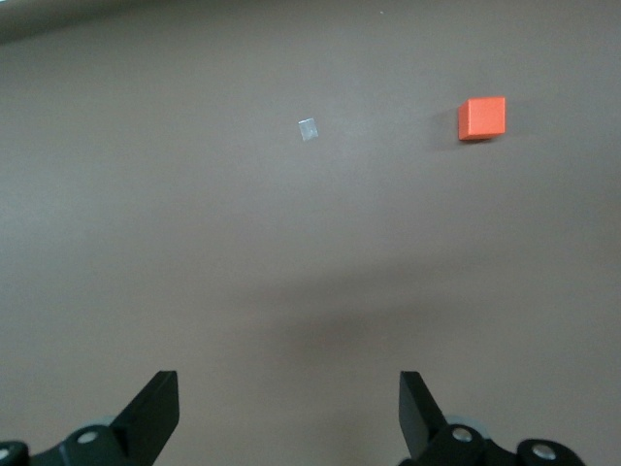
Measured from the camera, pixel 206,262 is 24 in away.
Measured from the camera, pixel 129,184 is 24 in away.
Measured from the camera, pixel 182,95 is 23 in away.
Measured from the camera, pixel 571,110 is 21 in away.
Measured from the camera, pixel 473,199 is 22 in away.
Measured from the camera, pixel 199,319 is 25 in away.
